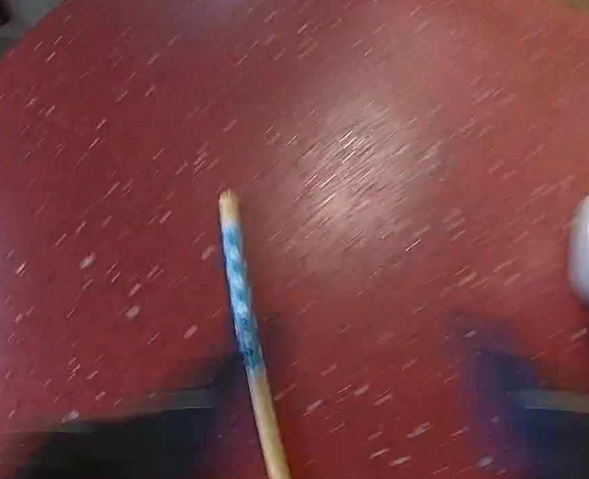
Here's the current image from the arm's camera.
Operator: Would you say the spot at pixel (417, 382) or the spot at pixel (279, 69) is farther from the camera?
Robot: the spot at pixel (279, 69)
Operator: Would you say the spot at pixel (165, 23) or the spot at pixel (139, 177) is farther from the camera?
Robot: the spot at pixel (165, 23)
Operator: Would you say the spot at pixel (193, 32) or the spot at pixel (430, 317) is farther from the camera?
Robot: the spot at pixel (193, 32)
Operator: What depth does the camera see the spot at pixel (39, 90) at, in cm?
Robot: 21.3 cm
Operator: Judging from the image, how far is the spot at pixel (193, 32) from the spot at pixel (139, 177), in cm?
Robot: 11.1 cm
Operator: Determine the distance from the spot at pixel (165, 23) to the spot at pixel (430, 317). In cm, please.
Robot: 23.9 cm
